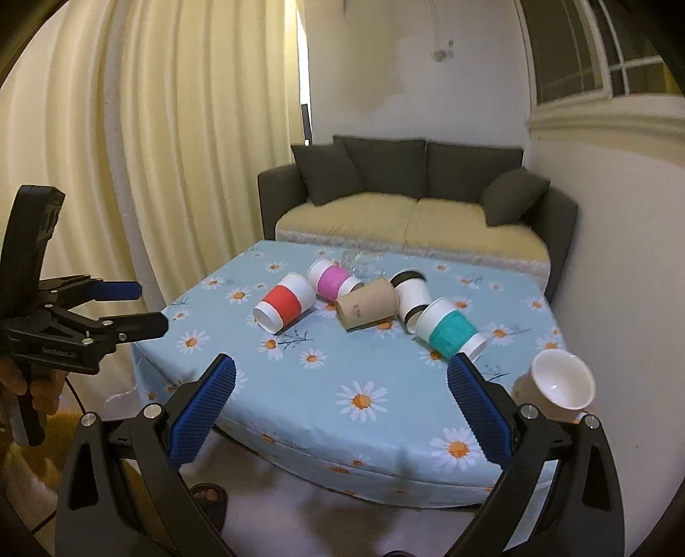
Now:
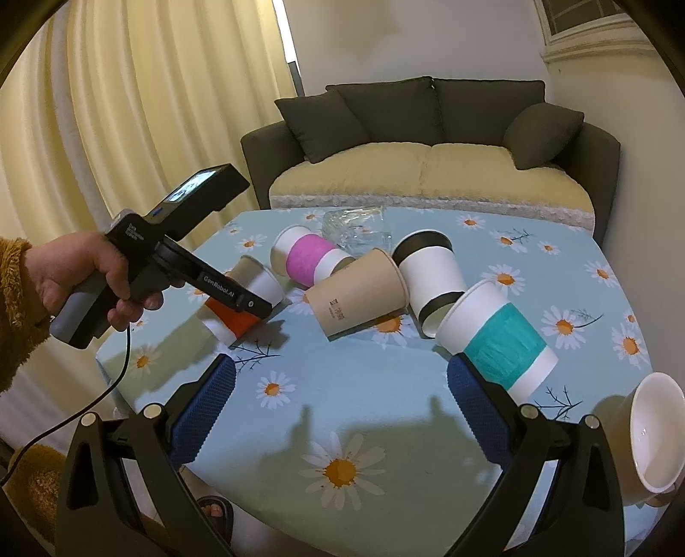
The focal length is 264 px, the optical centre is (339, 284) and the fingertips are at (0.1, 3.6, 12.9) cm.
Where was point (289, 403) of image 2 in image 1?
[324, 365]
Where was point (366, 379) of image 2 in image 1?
[372, 353]
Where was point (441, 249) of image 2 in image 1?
[419, 281]
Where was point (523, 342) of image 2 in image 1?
[463, 329]
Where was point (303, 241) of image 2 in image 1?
[330, 269]
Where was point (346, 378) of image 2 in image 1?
[360, 352]
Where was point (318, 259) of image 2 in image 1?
[341, 281]
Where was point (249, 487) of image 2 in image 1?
[298, 415]
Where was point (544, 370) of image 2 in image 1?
[475, 343]
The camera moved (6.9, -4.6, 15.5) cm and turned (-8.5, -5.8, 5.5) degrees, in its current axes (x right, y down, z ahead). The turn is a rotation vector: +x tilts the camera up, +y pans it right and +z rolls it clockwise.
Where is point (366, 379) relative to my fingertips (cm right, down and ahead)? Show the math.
In image 1: (372, 353)
Lens distortion: small
Without the rotation = (372, 353) rotated by (8.5, 5.8, -5.5) degrees = (403, 309)
Disparity in y = 309 - 379 = -70 px
Pixels from centre = 309 - 284 = 25 px
Depth = (focal length · move down - pixels from centre · move ahead) / disparity = (264 · (-4.6) - 25 · 15.5) / (-70) = (-1214.4 - 387.5) / (-70) = -1601.9 / (-70) = 22.9 cm
Right of the camera ≈ 2.4 cm
Down from the camera ≈ 8.7 cm
Offset = (right, down, depth) - fingertips = (2.4, 8.7, 22.9) - (0.1, 3.6, 12.9) = (2.3, 5.1, 10.0) cm
Between the fingers? no
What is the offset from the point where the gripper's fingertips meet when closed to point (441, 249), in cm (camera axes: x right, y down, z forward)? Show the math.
In image 1: (419, 281)
Lens distortion: too large to triangulate
Depth by eye ≈ 24.4 cm
Right of the camera ≈ 10.0 cm
Down from the camera ≈ -3.5 cm
Offset = (right, down, depth) - fingertips = (10.0, -3.5, 24.4) - (0.1, 3.6, 12.9) = (9.9, -7.1, 11.5) cm
Between the fingers? no
